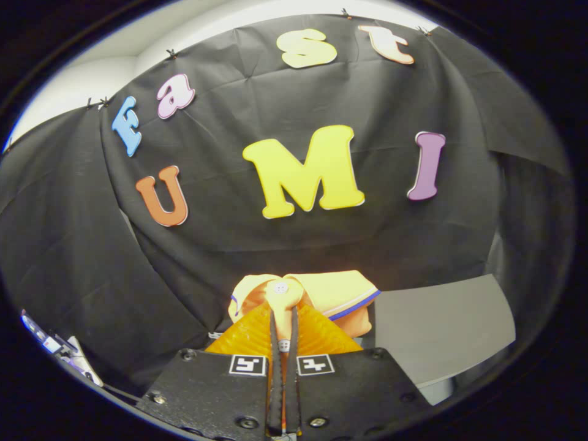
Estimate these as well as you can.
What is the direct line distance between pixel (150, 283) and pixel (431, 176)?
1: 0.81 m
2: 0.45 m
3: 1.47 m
3
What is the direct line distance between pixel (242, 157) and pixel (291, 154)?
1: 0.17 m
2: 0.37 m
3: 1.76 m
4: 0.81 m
1
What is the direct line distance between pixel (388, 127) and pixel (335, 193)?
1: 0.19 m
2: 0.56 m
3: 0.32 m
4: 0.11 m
3
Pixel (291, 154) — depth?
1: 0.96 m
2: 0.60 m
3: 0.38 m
2
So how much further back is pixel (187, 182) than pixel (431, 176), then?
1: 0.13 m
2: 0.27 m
1
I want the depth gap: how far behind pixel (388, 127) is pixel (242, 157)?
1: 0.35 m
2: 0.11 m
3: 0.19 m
2
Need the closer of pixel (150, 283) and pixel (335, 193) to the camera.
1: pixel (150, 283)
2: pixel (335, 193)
2
